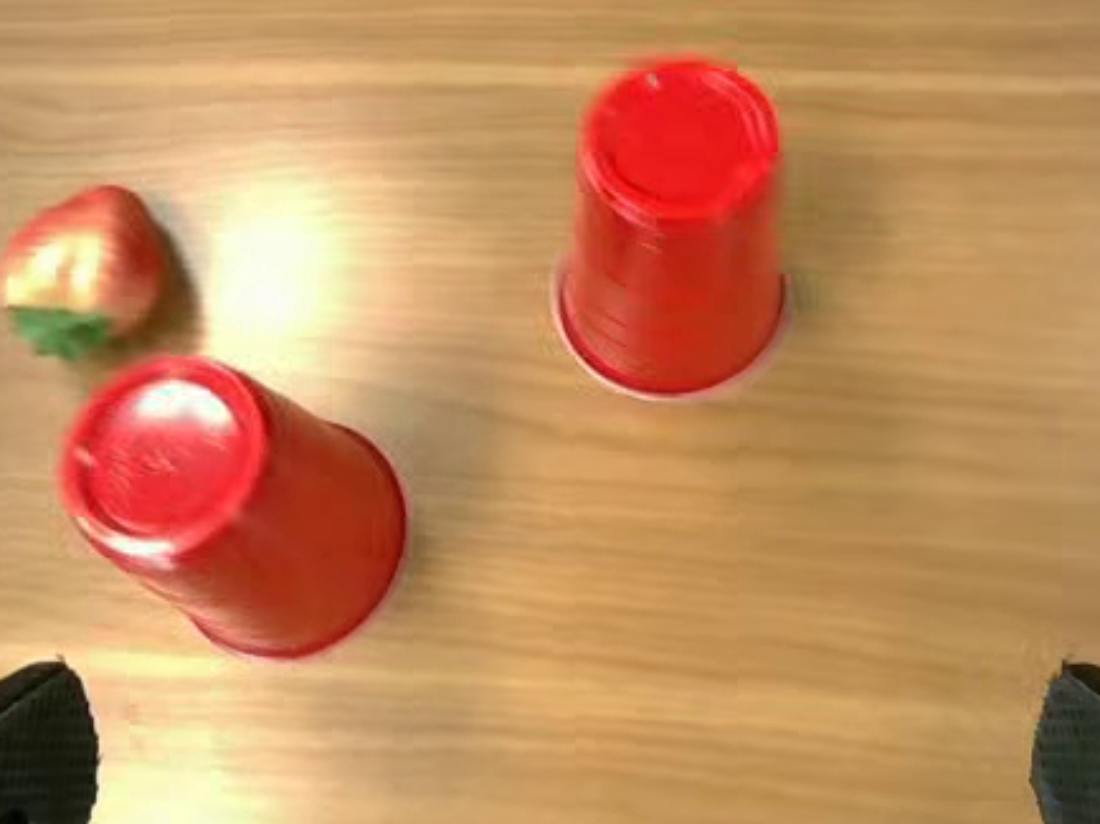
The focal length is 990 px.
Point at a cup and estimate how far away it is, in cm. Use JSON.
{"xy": [247, 508], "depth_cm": 27.6}
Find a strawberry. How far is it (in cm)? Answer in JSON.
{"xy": [82, 267], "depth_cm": 38.5}
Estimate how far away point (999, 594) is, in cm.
36.1
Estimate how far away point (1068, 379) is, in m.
0.389
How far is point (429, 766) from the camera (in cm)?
35.3
